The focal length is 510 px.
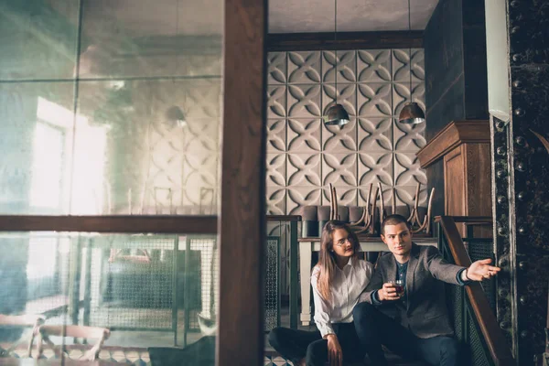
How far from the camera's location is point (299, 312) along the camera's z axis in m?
6.18

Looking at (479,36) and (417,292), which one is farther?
(479,36)

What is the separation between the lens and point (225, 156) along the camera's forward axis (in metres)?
1.27

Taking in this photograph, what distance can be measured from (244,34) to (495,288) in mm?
2121

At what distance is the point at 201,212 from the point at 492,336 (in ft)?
5.15

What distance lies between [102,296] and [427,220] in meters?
4.01

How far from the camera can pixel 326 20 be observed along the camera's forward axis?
7004 mm

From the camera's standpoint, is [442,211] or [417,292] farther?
[442,211]

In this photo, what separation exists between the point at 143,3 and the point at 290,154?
594 centimetres

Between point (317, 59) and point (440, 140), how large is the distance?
2.45 m

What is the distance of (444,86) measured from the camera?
607 cm

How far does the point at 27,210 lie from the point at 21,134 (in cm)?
22

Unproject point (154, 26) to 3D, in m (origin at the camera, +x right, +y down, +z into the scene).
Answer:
(-0.33, -0.43, 1.40)

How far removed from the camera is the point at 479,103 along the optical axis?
17.1 ft

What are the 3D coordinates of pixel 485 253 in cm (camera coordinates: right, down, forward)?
(124, 42, 298)

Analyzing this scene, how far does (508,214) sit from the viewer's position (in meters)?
2.45

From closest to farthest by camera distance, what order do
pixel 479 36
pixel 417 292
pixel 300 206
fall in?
pixel 417 292 < pixel 479 36 < pixel 300 206

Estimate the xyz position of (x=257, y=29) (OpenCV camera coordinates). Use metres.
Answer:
(-0.04, -0.39, 1.29)

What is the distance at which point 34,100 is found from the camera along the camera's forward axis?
143 cm

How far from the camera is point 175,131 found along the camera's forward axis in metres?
1.38

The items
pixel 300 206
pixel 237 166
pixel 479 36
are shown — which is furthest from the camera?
pixel 300 206

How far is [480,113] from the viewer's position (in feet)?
17.0

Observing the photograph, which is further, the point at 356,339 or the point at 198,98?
the point at 356,339
